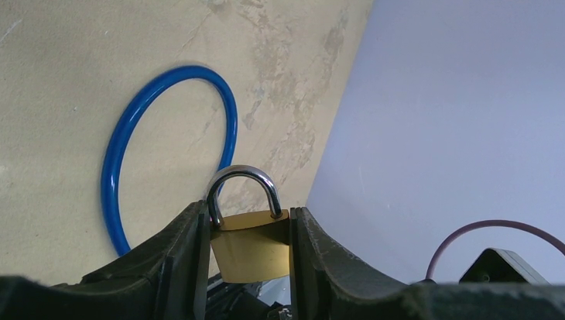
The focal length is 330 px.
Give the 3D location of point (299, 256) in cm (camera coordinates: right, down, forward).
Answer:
(0.5, 3.0, 10.3)

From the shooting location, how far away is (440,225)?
0.703 meters

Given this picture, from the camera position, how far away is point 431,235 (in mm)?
710

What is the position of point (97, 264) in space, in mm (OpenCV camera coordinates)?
(-169, 95, 296)

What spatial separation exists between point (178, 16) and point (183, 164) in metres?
0.149

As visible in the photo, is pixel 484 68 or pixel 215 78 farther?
pixel 484 68

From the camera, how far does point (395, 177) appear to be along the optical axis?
2.432 ft

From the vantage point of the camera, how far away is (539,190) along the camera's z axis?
63.0 centimetres

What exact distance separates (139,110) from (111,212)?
0.090 m

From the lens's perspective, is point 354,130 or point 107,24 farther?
point 354,130

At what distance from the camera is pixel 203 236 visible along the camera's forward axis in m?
0.118

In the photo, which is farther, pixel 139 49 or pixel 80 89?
pixel 139 49

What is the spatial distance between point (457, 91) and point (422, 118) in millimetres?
85

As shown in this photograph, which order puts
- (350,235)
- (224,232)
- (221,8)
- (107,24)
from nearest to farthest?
(224,232), (107,24), (221,8), (350,235)

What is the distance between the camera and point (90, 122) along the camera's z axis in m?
0.241

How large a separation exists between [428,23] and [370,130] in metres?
0.254

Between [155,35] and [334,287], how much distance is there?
26.2cm

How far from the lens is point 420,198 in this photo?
2.360 ft

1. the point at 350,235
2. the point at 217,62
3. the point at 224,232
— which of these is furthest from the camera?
the point at 350,235

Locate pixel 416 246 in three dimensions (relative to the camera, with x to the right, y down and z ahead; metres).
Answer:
(0.285, 0.186, 0.723)

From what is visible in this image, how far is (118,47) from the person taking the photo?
239mm

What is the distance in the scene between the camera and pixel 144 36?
25.4cm

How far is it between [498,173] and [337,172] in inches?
12.73
